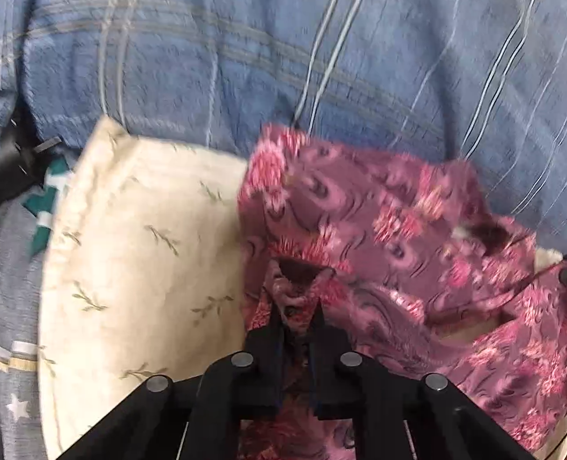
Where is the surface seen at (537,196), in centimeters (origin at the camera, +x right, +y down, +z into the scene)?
(26.0, -3.8, 19.4)

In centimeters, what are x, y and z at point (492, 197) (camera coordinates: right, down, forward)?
(19.0, -3.1, 19.9)

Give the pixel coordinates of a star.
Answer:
(18,408)

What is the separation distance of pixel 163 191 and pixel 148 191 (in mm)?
10

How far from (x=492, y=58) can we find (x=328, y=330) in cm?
20.1

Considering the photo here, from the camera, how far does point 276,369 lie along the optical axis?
0.074 metres

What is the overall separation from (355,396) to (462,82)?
0.189 metres

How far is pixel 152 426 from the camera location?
4.9cm

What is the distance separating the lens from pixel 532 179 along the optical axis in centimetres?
18.3

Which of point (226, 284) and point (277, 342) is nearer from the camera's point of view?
point (277, 342)

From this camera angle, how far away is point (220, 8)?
110 millimetres

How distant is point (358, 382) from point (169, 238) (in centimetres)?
13.9

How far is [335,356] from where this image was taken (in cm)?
7.7

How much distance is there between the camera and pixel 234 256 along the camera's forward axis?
0.172 metres

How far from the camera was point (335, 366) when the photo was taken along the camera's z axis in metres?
0.073

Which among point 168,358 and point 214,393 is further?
point 168,358

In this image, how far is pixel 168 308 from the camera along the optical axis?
143 mm
